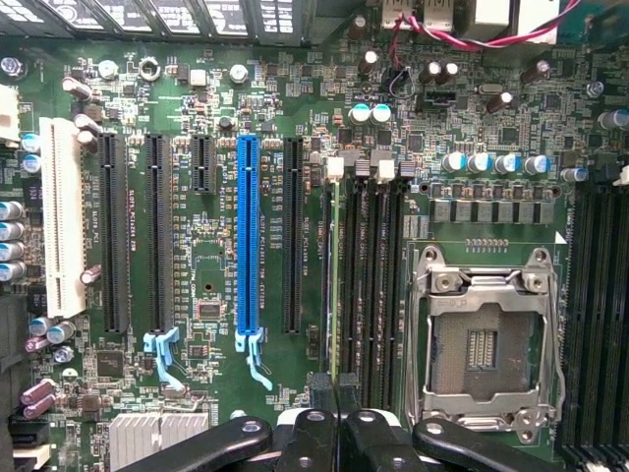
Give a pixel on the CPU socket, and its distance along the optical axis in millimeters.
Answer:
(488,344), 195 millimeters

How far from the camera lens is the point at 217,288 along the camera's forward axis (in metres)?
0.186

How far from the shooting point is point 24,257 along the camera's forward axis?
7.05 inches

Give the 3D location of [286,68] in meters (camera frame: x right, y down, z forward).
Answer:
(-0.013, -0.080, 0.179)

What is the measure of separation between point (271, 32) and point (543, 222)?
15.4cm

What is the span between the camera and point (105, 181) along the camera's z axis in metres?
0.170

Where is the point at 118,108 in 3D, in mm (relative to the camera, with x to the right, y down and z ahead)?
(-89, -60, 176)

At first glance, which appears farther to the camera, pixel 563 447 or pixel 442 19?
pixel 563 447

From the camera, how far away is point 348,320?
7.42 inches

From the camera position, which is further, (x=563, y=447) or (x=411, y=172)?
(x=563, y=447)

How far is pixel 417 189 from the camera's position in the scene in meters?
0.187

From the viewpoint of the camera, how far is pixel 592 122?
18.9 centimetres

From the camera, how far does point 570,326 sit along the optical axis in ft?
0.641

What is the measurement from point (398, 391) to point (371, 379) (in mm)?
16

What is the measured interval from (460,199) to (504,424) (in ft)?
0.384

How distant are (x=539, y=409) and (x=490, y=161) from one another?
5.07 inches

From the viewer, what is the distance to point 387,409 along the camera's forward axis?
193mm
